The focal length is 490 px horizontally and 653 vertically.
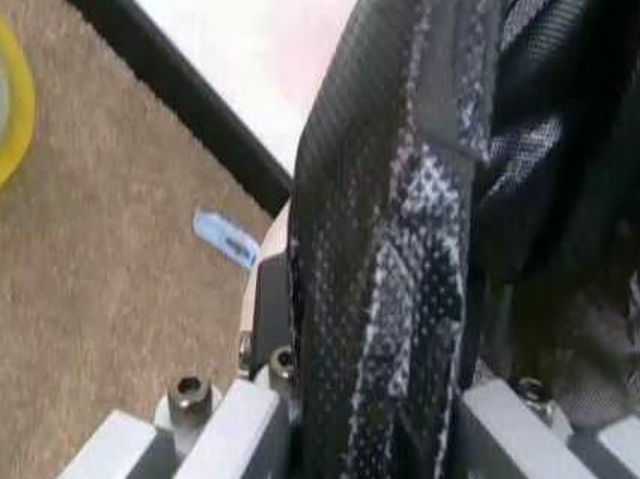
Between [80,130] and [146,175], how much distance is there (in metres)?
0.06

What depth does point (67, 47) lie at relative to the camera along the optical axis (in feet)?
1.31

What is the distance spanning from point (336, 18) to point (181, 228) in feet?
0.65

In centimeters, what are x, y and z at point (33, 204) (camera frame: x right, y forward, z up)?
(-22.2, 36.0, 2.1)

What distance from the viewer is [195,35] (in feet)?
1.35

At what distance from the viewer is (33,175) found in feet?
1.20

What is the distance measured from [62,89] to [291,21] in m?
0.20

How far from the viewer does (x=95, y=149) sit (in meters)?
0.40

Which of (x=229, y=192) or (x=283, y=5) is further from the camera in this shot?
(x=229, y=192)

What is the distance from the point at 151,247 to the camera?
42.3 centimetres

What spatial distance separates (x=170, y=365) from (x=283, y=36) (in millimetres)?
231

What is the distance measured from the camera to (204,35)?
0.41 m

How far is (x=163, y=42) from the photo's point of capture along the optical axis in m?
0.42

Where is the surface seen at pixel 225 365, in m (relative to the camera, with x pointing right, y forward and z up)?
(-0.090, 0.455, -0.089)

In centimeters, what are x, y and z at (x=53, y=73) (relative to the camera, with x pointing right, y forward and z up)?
(-22.1, 38.8, 10.4)

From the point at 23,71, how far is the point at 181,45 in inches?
5.14

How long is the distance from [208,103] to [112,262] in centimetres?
13.9

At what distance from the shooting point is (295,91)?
0.43 metres

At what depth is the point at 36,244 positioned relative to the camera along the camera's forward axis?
0.36 m
